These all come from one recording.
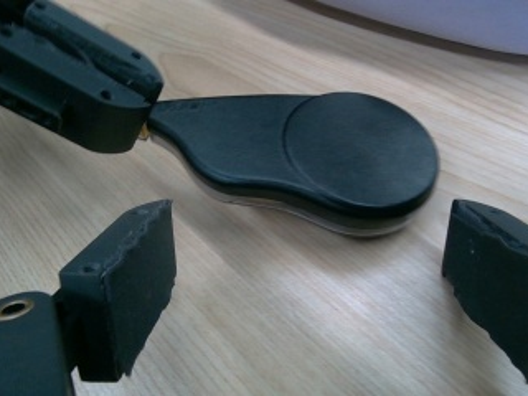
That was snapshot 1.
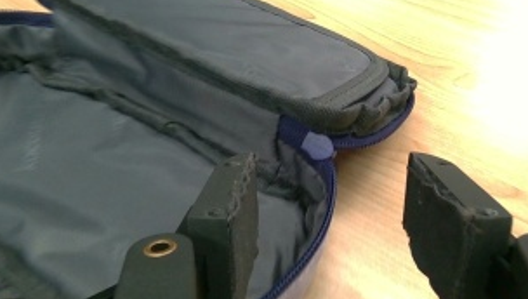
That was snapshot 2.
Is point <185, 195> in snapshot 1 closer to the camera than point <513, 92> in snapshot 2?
Yes.
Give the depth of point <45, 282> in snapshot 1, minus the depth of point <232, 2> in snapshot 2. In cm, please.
-10.0
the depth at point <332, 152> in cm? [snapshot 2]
14.5
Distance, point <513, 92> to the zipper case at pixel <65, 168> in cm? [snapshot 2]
23.6
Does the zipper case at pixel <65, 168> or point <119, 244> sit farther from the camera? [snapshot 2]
zipper case at pixel <65, 168>
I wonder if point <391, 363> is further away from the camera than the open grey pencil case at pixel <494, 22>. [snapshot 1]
No.
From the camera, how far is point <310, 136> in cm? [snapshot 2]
14.9
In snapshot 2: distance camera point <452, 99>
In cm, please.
20.0
